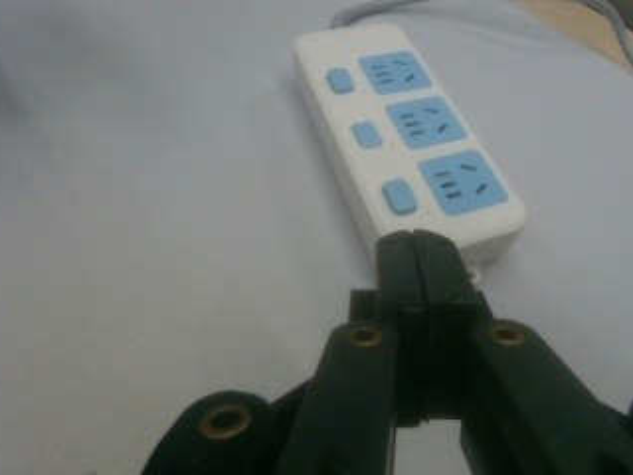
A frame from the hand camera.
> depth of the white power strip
The depth is 20.3 cm.
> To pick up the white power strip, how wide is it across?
It's about 7.4 cm across.
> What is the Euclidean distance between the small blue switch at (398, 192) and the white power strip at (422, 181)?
That's roughly 1.5 cm.
